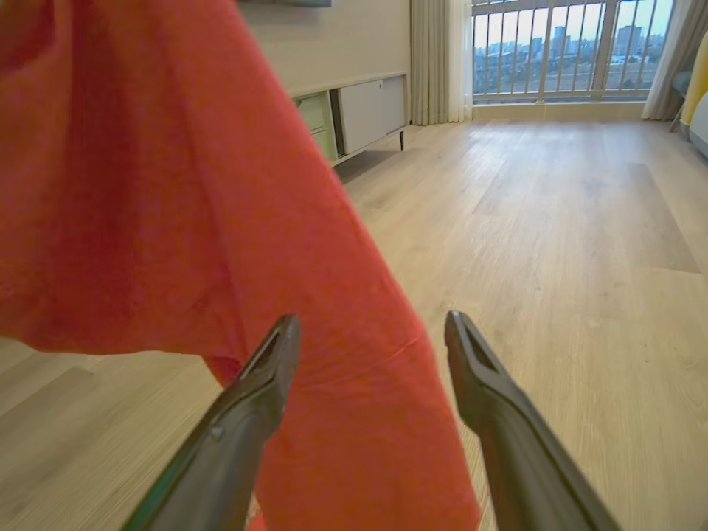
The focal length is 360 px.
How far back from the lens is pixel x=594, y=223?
136.1 cm
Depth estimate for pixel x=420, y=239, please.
140.0 cm
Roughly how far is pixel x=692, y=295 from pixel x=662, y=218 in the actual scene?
54.7 cm
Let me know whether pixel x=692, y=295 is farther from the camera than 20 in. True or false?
true
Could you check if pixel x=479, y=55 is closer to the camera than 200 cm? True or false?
false
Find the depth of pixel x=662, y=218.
132.3 cm
